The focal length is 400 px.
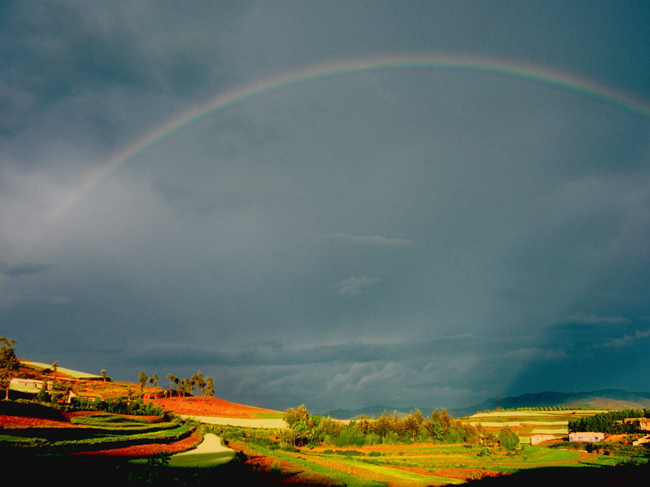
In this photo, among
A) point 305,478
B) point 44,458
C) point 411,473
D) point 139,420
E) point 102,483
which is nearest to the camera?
point 102,483

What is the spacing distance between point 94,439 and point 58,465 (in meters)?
14.6

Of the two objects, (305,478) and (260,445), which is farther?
(260,445)

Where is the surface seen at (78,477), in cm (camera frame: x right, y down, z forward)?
(-1534, 1453, 2511)

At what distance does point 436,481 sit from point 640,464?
2706 cm

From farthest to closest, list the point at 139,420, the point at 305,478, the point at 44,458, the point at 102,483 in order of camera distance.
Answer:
the point at 139,420, the point at 305,478, the point at 44,458, the point at 102,483

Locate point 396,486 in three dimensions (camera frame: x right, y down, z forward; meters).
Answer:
(7.68, 25.89, 42.04)

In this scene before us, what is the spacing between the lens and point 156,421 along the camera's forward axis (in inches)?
2914

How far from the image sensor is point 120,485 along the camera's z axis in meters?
21.5

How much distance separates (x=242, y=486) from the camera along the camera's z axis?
36423 millimetres

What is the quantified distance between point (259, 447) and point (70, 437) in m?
35.2

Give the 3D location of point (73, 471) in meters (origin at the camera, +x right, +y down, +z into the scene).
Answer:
(-16.70, 15.15, 26.84)

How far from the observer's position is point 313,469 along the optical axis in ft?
166

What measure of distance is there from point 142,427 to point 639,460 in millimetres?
76273

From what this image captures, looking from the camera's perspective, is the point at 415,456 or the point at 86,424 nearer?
the point at 86,424

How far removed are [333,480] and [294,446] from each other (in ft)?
126

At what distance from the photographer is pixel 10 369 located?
70476mm

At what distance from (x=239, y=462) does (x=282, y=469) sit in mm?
5868

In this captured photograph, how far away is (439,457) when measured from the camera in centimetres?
7298

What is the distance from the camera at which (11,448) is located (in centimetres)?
3163

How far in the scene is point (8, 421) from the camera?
41127mm

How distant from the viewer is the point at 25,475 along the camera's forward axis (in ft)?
81.3

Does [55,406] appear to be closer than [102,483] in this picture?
No
